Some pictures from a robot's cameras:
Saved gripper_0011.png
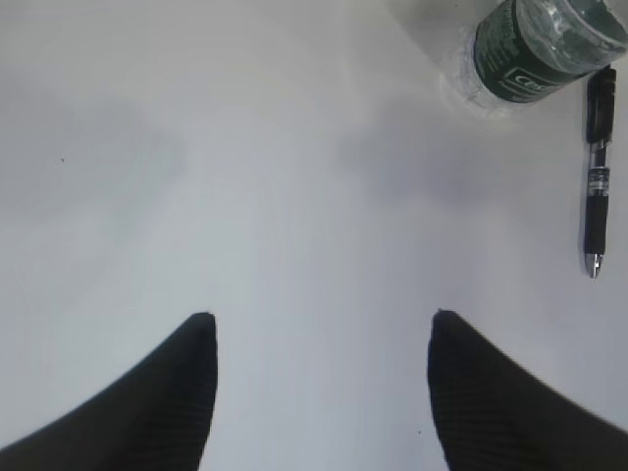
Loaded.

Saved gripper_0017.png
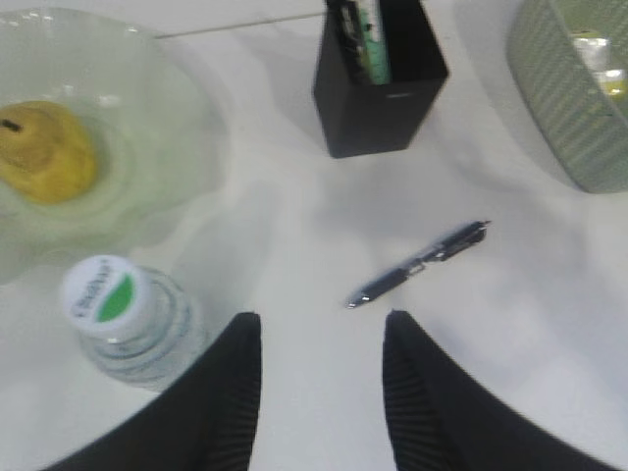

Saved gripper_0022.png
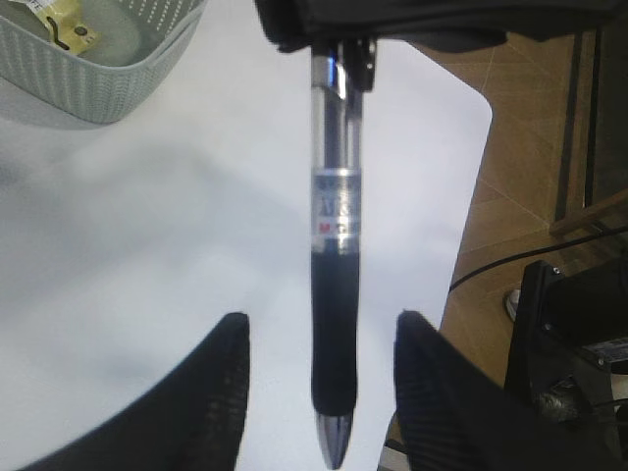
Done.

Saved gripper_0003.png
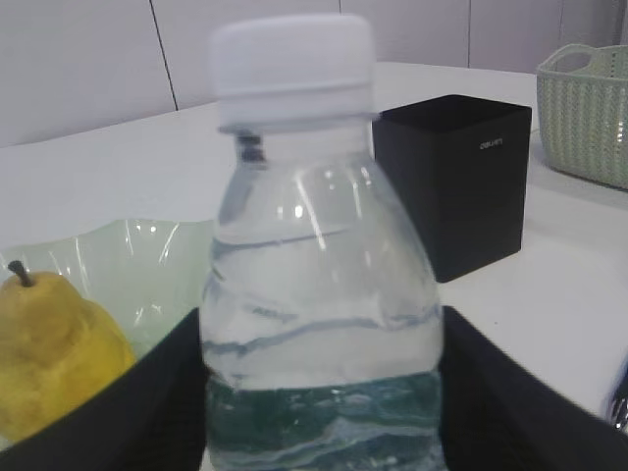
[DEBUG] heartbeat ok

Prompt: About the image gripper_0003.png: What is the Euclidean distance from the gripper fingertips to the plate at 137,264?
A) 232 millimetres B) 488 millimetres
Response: A)

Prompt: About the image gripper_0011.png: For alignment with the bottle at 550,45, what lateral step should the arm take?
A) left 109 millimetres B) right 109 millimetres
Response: B)

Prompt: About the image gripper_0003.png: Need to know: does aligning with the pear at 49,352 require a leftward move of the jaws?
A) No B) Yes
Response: B)

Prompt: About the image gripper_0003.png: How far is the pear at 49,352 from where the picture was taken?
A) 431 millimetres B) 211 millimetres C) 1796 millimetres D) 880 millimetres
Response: B)

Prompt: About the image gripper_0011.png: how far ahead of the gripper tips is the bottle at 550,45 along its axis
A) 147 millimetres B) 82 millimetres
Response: A)

